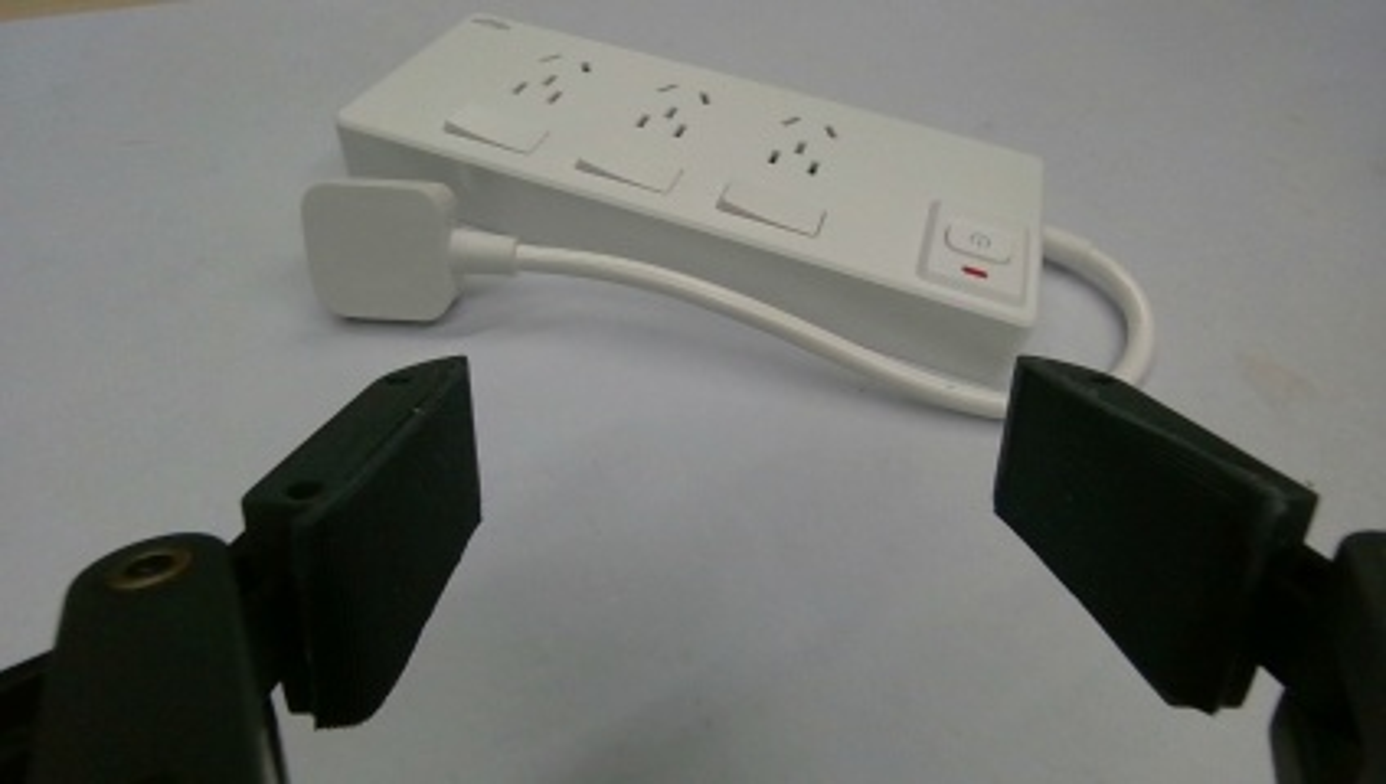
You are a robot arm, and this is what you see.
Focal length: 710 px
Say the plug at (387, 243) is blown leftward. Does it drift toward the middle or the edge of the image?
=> the edge
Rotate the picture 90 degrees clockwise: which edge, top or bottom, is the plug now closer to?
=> top
